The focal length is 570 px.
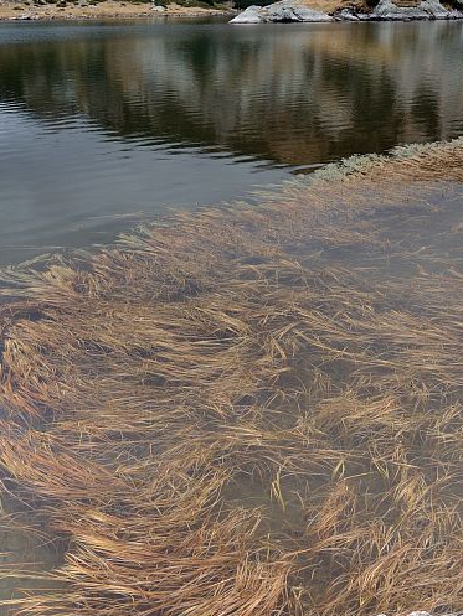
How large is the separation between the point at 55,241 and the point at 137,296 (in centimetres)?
297

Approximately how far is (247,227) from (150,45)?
43.2m

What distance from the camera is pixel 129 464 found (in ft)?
15.9

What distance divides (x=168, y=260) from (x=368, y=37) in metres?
54.3

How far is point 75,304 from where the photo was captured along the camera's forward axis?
7397mm

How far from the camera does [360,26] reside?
7091 centimetres

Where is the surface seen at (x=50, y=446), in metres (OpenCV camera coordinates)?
(-1.57, 1.17, 4.94)

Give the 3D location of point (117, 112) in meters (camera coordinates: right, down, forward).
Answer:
(-4.56, -7.87, 21.63)

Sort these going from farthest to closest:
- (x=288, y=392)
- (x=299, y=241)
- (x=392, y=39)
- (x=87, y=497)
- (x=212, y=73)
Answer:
(x=392, y=39), (x=212, y=73), (x=299, y=241), (x=288, y=392), (x=87, y=497)

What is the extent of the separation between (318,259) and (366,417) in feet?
12.5

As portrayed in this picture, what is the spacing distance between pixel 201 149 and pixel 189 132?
250 cm

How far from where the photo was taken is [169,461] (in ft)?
15.9

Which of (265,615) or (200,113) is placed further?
(200,113)

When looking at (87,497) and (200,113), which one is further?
(200,113)

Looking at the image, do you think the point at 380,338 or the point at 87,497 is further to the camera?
the point at 380,338

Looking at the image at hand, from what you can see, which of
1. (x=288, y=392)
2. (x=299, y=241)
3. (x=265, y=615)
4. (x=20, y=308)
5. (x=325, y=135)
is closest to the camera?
(x=265, y=615)

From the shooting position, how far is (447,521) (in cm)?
452

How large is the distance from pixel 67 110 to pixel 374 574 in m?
21.4

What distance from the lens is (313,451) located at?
507 centimetres

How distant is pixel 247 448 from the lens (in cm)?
508

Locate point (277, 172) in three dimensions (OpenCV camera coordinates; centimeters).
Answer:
(112, -342, 1414)

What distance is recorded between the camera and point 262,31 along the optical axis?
6373 cm

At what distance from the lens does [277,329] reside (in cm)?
688
